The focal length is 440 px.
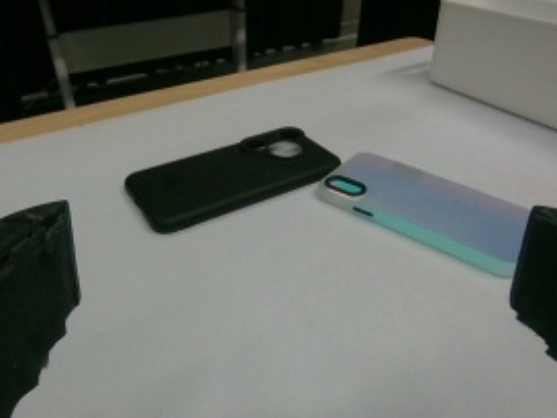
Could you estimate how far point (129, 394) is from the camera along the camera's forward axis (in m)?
0.205

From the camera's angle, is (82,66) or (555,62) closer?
(555,62)

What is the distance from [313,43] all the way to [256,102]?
241.3cm

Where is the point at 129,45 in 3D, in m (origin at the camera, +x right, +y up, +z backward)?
(-0.584, 0.639, -1.693)

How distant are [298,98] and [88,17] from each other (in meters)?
1.508

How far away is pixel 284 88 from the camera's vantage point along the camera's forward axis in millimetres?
519

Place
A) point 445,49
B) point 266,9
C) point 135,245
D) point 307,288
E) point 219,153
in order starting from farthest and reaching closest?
point 266,9
point 445,49
point 219,153
point 135,245
point 307,288

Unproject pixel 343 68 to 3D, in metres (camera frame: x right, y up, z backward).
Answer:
(0.084, 0.184, -0.581)

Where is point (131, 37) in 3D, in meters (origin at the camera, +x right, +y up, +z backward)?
(-0.572, 0.666, -1.679)

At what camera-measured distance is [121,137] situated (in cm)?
41.1

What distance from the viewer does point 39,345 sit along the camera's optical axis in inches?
2.98

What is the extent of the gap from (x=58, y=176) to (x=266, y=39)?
2.372 meters

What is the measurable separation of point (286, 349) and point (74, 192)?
21.1 cm

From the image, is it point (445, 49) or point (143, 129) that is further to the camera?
point (445, 49)

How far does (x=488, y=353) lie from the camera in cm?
23.3

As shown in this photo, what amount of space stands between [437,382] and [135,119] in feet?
1.191

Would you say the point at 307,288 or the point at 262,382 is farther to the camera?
the point at 307,288

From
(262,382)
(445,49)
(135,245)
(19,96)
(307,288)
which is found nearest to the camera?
(262,382)

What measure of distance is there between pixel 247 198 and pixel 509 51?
318mm

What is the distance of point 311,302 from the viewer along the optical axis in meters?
0.255

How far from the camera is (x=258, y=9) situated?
7.862ft

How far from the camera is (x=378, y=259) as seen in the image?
287 millimetres

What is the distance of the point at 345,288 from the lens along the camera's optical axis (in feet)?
0.870
